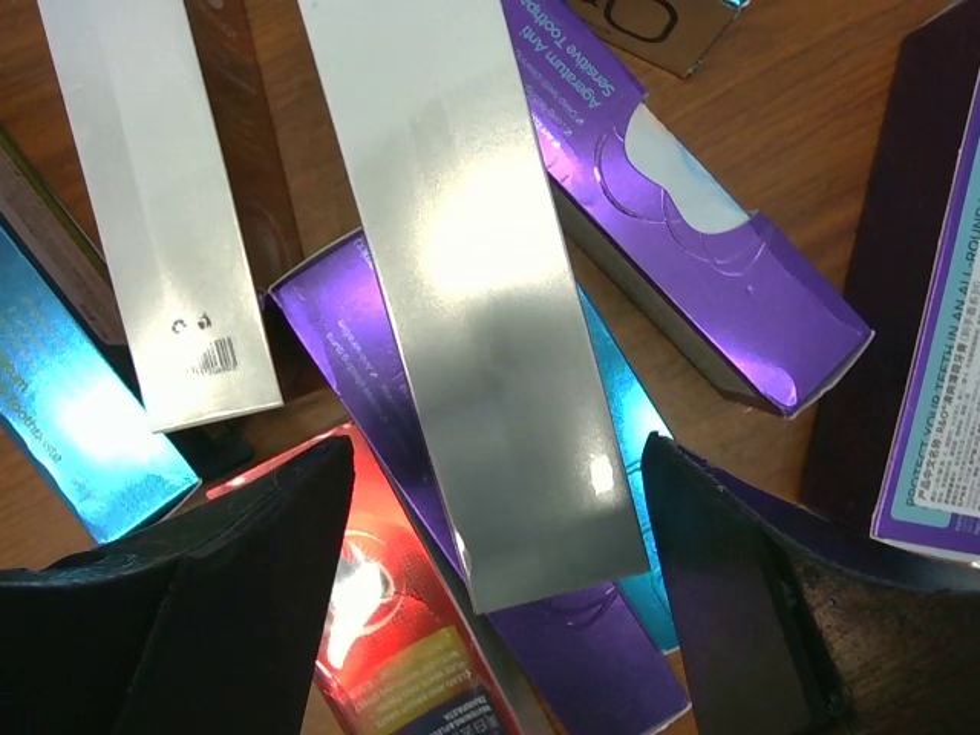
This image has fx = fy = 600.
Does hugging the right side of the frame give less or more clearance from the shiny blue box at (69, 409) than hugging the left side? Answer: More.
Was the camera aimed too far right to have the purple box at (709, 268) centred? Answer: No.
